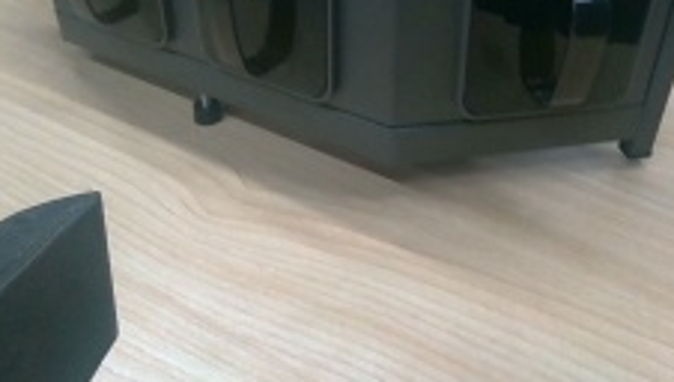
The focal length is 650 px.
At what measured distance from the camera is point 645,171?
0.335 m

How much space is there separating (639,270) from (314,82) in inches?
6.64

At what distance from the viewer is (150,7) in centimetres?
35.1

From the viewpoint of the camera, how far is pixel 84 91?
419 mm

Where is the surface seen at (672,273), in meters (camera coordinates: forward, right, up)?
(0.278, 0.147, -0.036)

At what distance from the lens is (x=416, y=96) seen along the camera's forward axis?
0.937 feet

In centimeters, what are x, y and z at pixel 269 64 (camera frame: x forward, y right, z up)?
(30.8, -3.1, 6.0)

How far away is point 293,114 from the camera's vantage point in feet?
1.089

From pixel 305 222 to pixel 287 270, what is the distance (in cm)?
3.2

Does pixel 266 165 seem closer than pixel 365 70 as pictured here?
No

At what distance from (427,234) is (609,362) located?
0.096 m

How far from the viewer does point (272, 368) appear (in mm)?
247

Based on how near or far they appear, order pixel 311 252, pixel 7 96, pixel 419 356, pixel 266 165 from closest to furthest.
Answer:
pixel 419 356 → pixel 311 252 → pixel 266 165 → pixel 7 96

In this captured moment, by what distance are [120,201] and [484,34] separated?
0.195m

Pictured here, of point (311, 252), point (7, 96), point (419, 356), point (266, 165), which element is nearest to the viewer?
point (419, 356)

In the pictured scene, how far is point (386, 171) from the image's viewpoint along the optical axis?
0.342 m

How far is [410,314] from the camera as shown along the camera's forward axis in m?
0.266

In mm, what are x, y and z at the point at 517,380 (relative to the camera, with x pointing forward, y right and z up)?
(240, 67, -70)

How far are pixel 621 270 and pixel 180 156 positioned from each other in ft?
0.756

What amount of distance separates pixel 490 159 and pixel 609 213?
0.224 ft

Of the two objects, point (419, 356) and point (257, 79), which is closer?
point (419, 356)

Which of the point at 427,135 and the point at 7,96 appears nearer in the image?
the point at 427,135

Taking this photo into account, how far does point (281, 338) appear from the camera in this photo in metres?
0.257
